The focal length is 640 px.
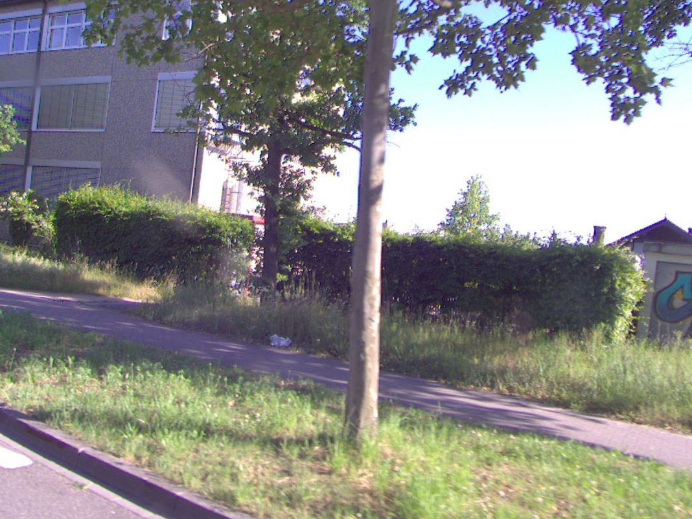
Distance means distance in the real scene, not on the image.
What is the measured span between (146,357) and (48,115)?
26.3m

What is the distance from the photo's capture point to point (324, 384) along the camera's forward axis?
7.81 m

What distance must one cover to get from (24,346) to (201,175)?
18.3 m

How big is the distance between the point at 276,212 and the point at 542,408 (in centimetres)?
737

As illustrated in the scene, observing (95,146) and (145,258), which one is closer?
(145,258)

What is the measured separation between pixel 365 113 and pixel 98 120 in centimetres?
2707

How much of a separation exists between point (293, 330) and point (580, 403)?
15.7 feet

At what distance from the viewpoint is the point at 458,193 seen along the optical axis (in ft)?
195

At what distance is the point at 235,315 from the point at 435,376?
4.30 m

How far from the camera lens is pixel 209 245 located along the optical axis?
57.9 ft

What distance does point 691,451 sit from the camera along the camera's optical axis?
6.70m

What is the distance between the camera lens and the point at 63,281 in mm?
15052

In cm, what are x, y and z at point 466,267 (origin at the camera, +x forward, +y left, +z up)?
(1447, -269, -18)

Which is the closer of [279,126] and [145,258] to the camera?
[279,126]

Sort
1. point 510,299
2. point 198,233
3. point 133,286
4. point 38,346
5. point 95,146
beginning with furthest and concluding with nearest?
point 95,146, point 198,233, point 133,286, point 510,299, point 38,346

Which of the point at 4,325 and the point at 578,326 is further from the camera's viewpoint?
the point at 578,326

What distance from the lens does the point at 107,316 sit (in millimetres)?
11789

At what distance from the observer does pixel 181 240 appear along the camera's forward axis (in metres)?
17.7

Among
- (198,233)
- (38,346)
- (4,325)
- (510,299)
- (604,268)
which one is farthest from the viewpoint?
(198,233)

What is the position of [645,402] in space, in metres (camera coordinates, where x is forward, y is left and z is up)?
(8.39, -3.82, -1.77)

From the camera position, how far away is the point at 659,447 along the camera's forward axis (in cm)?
677

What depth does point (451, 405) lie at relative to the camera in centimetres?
759

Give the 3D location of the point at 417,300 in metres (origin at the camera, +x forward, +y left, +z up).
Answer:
(15.04, -1.65, -0.94)
